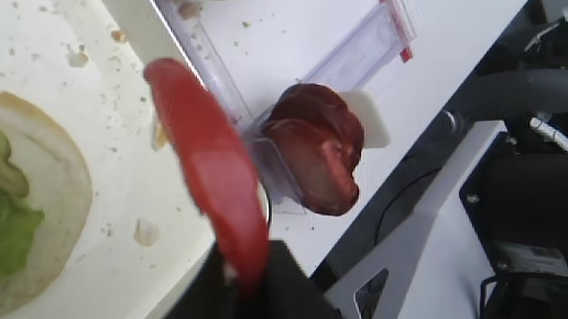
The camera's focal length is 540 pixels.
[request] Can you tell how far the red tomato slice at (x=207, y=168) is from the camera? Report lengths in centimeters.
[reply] 9.4 centimeters
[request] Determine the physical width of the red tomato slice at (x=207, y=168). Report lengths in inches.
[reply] 0.5 inches
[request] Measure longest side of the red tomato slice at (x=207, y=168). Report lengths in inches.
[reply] 1.8 inches
